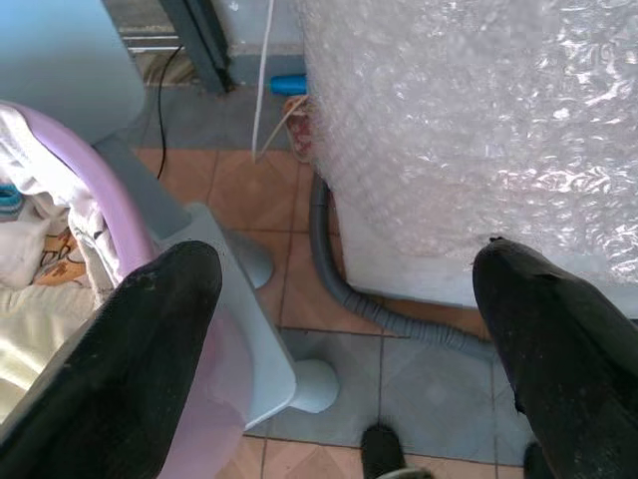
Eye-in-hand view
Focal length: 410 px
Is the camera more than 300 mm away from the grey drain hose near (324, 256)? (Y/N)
Y.

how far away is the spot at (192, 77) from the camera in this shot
951 mm.

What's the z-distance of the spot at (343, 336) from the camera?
734 mm.

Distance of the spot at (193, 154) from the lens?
898 mm.

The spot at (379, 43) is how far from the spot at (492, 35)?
38 mm.

